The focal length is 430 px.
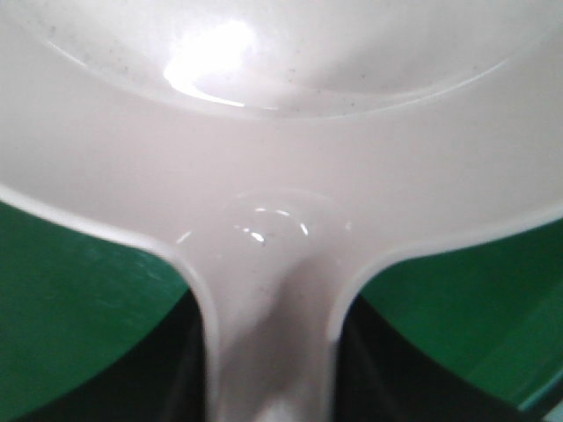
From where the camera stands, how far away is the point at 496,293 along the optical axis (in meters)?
0.20

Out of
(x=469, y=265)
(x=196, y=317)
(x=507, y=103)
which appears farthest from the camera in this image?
(x=469, y=265)

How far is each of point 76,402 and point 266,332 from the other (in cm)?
4.2

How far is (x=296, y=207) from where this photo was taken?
4.38 inches

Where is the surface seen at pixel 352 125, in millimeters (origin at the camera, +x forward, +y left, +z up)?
(125, -24, 19)

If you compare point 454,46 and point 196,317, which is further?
point 454,46

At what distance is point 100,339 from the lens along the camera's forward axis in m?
0.23

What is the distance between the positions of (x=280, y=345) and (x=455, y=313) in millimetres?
137

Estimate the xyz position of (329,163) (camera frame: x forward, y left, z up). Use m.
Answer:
(0.118, -0.016, 0.008)

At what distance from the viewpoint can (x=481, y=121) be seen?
0.364 feet

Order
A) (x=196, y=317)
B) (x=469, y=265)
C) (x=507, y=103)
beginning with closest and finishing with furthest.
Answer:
(x=196, y=317) → (x=507, y=103) → (x=469, y=265)

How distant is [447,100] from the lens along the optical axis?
0.384 feet

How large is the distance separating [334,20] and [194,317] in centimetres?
8.2

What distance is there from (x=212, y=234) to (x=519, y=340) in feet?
0.56

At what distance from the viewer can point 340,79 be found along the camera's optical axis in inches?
4.79

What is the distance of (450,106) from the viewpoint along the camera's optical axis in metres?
0.12

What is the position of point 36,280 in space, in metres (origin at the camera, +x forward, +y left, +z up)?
(0.219, 0.116, -0.044)

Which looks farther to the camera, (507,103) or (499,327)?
(499,327)

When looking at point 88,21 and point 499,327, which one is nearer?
point 88,21

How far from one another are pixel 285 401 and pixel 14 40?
110mm

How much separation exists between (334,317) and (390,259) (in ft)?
0.07

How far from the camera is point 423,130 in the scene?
0.381 feet

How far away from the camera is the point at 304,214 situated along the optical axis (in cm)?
11.0
